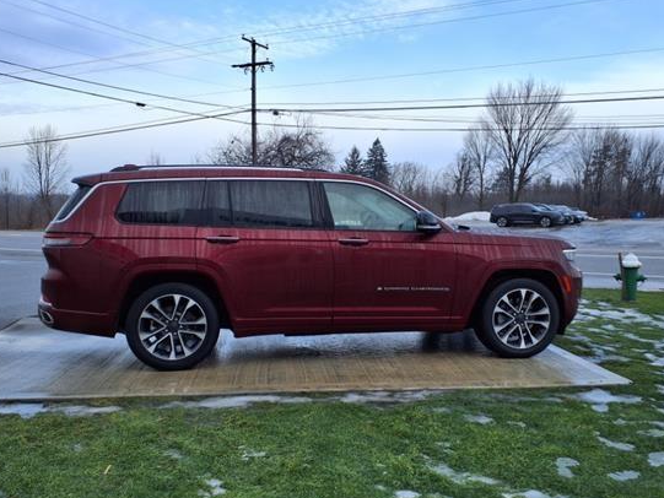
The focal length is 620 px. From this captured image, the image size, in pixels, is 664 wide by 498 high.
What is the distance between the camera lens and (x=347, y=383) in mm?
5092

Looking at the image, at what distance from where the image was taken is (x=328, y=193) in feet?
19.0

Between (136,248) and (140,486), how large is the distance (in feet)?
8.45

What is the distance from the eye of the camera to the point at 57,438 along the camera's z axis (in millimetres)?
3919

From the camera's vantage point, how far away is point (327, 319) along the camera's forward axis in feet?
18.6

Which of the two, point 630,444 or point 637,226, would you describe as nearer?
point 630,444

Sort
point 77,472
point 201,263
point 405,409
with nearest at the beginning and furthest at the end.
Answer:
point 77,472 → point 405,409 → point 201,263

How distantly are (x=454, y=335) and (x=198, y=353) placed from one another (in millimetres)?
3007

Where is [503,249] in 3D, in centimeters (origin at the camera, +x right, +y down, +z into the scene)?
(162, 1, 592)

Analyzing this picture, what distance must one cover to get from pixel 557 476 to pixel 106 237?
4.01 m

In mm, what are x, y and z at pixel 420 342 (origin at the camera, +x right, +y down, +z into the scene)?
(942, 1004, 6663)

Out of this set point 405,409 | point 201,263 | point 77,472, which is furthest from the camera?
point 201,263

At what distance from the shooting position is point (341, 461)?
11.7 feet

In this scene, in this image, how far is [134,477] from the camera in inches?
131

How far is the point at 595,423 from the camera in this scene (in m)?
4.22

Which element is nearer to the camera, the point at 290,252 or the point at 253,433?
the point at 253,433

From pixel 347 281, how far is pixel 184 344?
1569mm

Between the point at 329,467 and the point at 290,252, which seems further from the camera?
the point at 290,252

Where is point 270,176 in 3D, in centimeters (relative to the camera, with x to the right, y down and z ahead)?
(-57, -67, 575)

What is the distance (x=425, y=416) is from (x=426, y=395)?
0.52 metres

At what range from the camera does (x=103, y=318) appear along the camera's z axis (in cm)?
544

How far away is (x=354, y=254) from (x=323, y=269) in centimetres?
31

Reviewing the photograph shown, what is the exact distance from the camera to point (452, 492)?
3187 millimetres
